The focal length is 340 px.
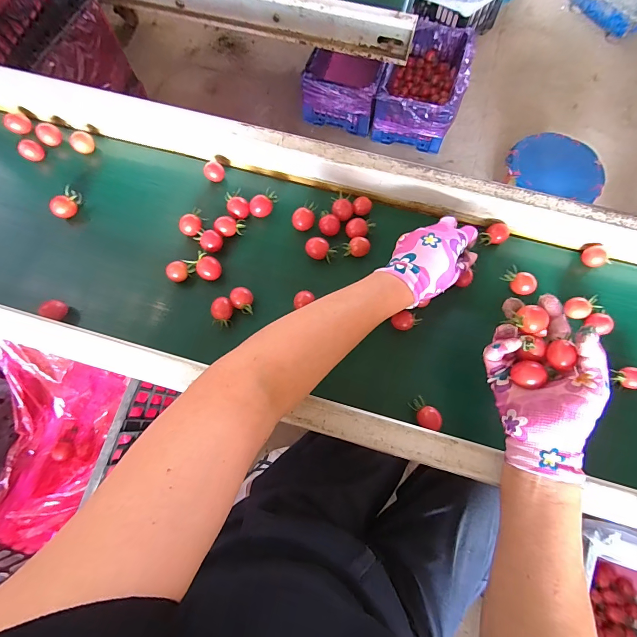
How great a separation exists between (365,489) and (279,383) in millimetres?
353

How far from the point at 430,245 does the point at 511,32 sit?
1586 millimetres

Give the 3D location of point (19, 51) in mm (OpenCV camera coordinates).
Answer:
(-622, -555, 711)

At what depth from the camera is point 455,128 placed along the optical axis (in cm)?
121.5

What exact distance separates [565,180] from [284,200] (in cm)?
86.2

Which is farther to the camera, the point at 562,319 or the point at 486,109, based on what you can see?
the point at 486,109

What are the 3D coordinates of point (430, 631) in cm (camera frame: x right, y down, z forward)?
(14.3, 39.9, 43.5)

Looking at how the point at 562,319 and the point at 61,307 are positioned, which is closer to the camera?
the point at 562,319

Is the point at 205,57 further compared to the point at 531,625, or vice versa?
the point at 205,57

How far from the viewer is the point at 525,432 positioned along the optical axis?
0.32 meters

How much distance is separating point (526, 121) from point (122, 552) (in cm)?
155.0

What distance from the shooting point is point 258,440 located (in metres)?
0.26

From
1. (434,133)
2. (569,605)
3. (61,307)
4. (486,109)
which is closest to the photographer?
(569,605)

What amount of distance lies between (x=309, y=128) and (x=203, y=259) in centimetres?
100.3

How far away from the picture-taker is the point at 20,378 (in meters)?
0.59

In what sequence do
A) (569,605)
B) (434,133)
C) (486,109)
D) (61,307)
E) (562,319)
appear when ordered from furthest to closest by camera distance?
(486,109) → (434,133) → (61,307) → (562,319) → (569,605)

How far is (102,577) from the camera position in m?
0.15

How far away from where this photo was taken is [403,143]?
1.19 metres

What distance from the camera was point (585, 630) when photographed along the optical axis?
268 millimetres

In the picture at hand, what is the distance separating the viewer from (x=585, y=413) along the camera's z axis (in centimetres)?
29.8

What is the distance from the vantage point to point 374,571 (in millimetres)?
434

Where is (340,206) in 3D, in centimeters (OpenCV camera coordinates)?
(3.1, -15.8, 48.2)

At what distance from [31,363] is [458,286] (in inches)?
27.04
